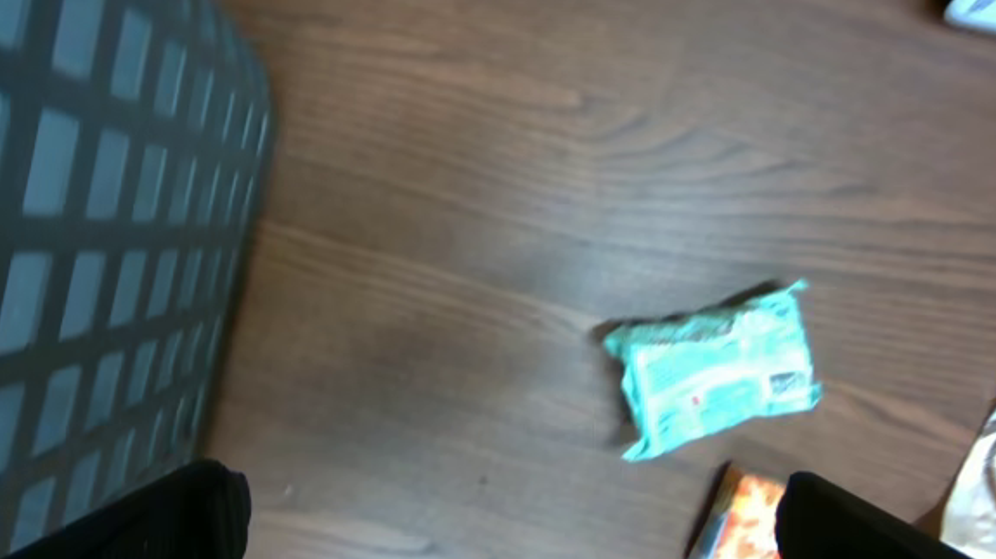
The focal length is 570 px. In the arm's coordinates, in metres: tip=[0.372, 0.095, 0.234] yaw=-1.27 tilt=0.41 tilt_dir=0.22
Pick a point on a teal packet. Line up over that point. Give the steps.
Teal packet: pixel (719, 364)
Going straight down, the gripper lands at: (496, 332)
Error right in the picture ≈ 0.125 m
Error up in the picture ≈ -0.015 m
Picture right, in the arm's axes = (cos(yaw), sin(yaw)) = (cos(-1.27), sin(-1.27)) = (0.296, -0.955)
Picture up, in the arm's axes = (-sin(yaw), cos(yaw)) = (0.955, 0.296)
Move = error right × picture right + error up × picture up = 0.125 × (0.296, -0.955) + (-0.015) × (0.955, 0.296) = (0.023, -0.124) m
New position = tip + move = (0.372, 0.095) + (0.023, -0.124) = (0.395, -0.029) m
Length of the move = √(0.023² + (-0.124)²) = 0.126 m
Already lined up (within 0.02 m)? 0.126 ≥ 0.02, so no
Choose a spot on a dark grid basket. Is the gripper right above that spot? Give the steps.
Dark grid basket: pixel (115, 118)
Going straight down, the gripper lands at: (496, 332)
Error right in the picture ≈ -0.112 m
Error up in the picture ≈ 0.081 m
Picture right, in the arm's axes = (cos(yaw), sin(yaw)) = (cos(-1.27), sin(-1.27)) = (0.296, -0.955)
Picture up, in the arm's axes = (-sin(yaw), cos(yaw)) = (0.955, 0.296)
Move = error right × picture right + error up × picture up = -0.112 × (0.296, -0.955) + 0.081 × (0.955, 0.296) = (0.044, 0.131) m
New position = tip + move = (0.372, 0.095) + (0.044, 0.131) = (0.416, 0.226) m
Length of the move = √(0.044² + 0.131²) = 0.138 m
Lined up (within 0.02 m)? 0.138 ≥ 0.02, so no
